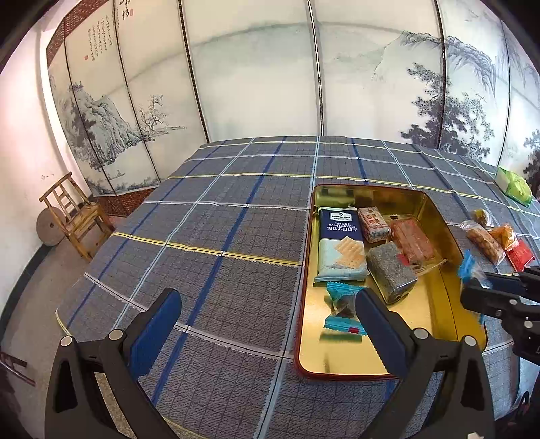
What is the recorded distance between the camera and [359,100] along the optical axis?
594 mm

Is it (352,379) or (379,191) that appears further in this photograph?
(379,191)

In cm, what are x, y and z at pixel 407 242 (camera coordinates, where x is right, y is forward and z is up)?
(17.0, 21.4, -1.6)

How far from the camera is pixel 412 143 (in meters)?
0.62

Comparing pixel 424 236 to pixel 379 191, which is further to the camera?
pixel 379 191

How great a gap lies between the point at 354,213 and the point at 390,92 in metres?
0.63

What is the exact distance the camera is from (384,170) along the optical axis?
0.40 meters

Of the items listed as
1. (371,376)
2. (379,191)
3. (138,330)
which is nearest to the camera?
(138,330)

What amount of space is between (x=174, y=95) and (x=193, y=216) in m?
0.77

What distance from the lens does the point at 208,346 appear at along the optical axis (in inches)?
6.95

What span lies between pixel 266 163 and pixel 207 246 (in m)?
0.27

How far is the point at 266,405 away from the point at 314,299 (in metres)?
0.12

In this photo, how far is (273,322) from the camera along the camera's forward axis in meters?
0.19

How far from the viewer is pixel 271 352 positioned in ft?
0.56

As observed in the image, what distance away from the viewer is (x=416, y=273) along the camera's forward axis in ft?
0.62

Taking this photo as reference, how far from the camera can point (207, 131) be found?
0.82 metres

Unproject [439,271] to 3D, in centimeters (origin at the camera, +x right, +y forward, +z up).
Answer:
(21.7, 19.4, -5.3)

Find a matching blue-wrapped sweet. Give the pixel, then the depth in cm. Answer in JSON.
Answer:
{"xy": [343, 309], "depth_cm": 16.5}
